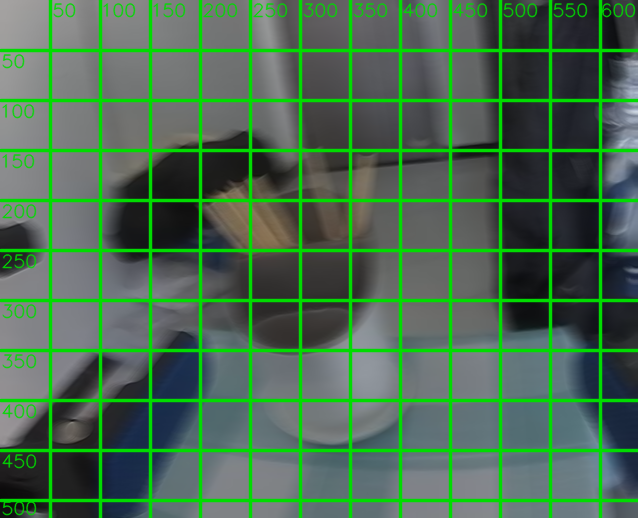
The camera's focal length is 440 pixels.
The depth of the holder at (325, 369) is 29.1 cm.
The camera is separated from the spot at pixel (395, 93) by 234.0 cm.
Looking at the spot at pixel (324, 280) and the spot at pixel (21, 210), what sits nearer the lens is the spot at pixel (324, 280).
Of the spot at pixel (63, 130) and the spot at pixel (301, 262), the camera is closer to the spot at pixel (301, 262).
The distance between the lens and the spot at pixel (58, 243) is 108.1 cm.
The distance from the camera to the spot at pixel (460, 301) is 118.0 cm.
